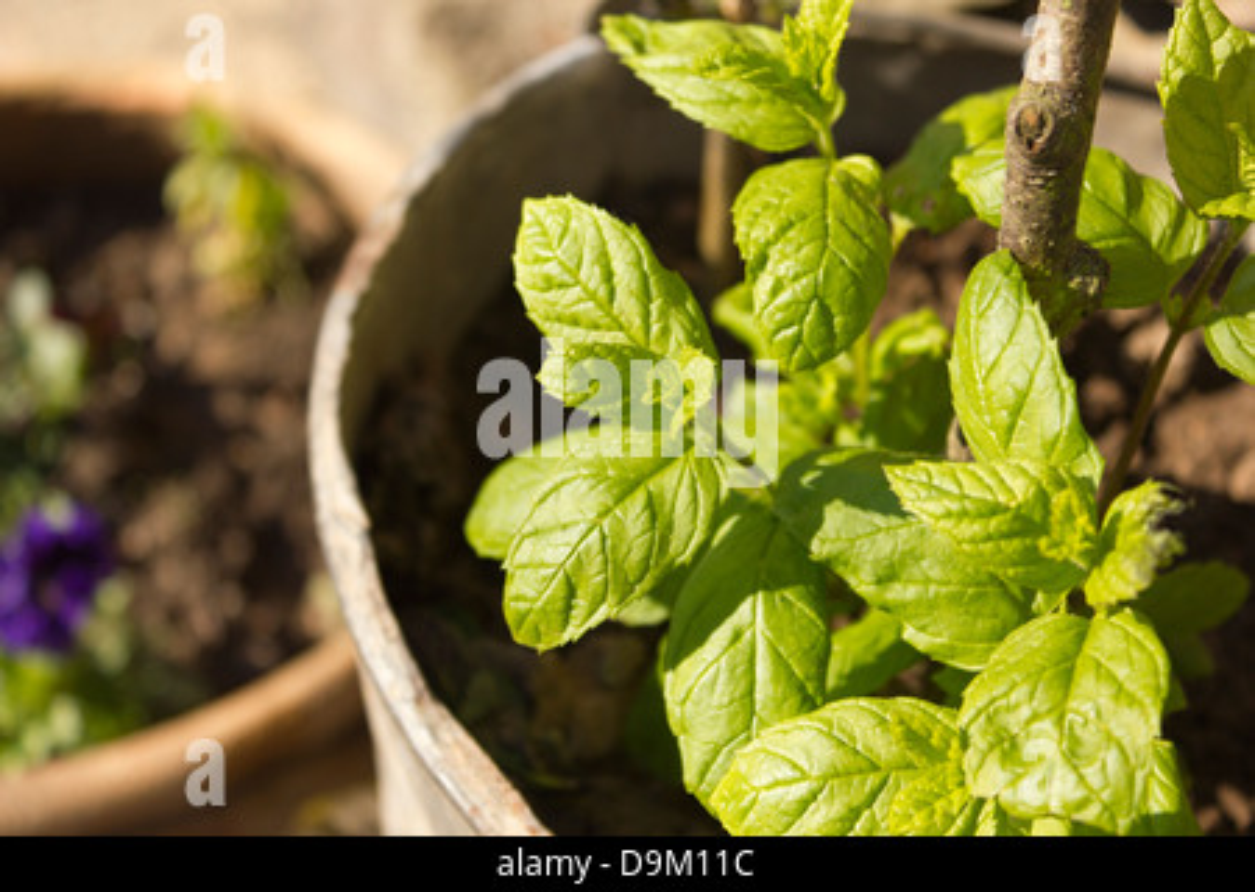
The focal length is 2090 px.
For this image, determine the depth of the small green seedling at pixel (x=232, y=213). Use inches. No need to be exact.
26 inches
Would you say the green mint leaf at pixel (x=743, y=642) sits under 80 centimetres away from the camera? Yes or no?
yes
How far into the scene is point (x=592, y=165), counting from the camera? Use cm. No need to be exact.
54 centimetres
